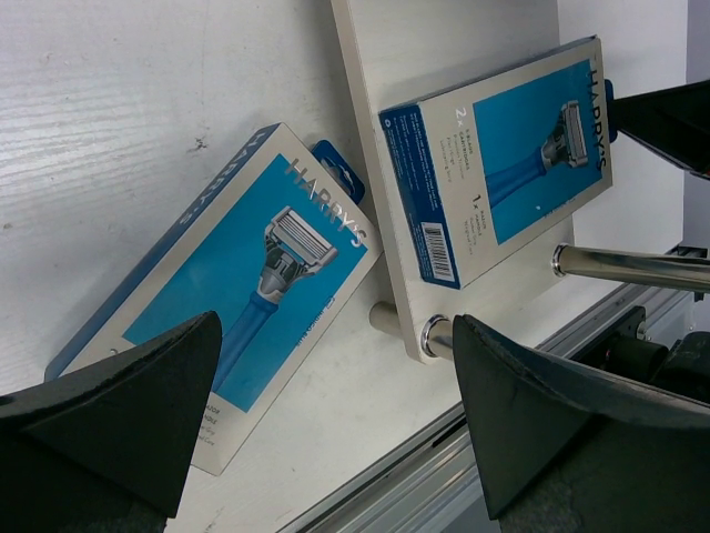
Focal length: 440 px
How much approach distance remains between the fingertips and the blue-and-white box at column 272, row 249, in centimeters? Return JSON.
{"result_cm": 9}
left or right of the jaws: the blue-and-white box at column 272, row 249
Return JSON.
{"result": "left"}
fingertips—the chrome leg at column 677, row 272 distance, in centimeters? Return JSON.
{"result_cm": 28}
